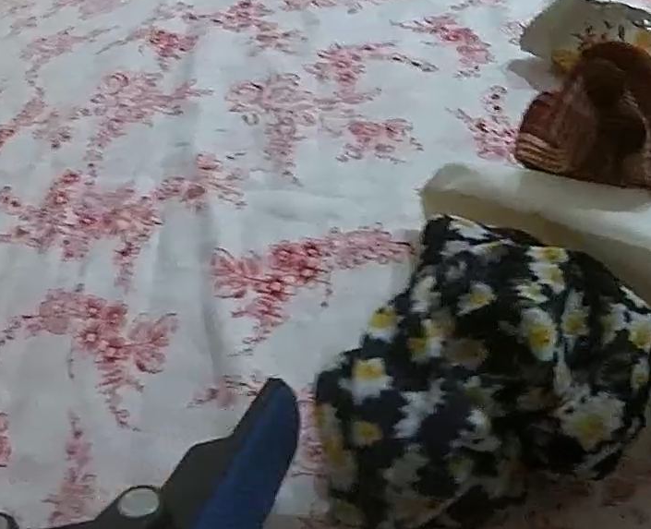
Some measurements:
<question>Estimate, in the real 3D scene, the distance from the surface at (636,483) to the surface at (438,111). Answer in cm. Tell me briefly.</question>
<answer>Somewhere around 16.6 centimetres.</answer>
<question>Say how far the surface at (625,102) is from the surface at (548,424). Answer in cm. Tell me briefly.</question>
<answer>Just about 7.7 centimetres.</answer>
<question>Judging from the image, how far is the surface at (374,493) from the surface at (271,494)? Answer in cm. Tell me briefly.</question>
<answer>About 2.0 centimetres.</answer>
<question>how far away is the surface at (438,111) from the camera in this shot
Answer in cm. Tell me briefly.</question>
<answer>The surface at (438,111) sits about 22.9 centimetres away.</answer>
